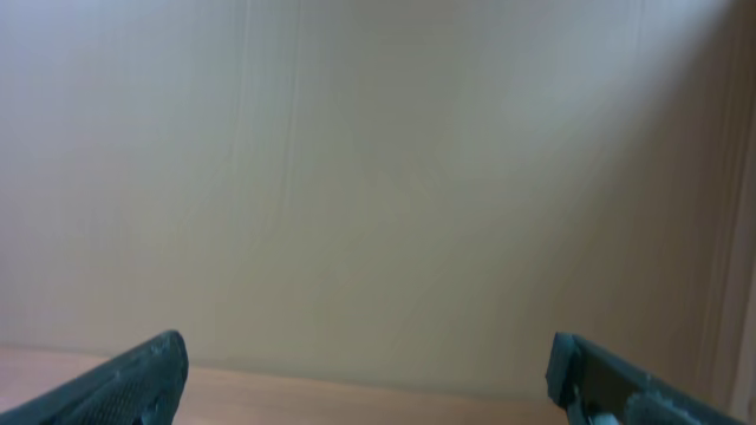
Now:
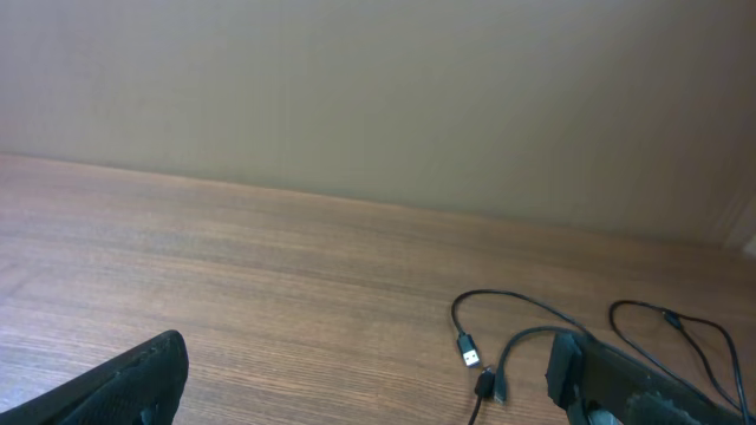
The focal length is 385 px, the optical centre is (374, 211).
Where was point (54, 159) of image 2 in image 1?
[51, 352]
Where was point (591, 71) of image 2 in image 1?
[541, 261]
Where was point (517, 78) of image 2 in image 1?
[481, 269]
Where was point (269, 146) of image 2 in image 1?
[262, 334]
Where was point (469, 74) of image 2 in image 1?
[439, 267]
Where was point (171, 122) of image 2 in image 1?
[172, 313]
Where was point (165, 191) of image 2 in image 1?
hidden
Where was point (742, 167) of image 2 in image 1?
[694, 338]
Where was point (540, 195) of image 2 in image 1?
[519, 372]
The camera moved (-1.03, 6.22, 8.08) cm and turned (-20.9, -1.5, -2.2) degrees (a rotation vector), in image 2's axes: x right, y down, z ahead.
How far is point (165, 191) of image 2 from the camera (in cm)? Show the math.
Same point in image 1: hidden, so can't triangulate
Estimated depth ≈ 60.1 cm
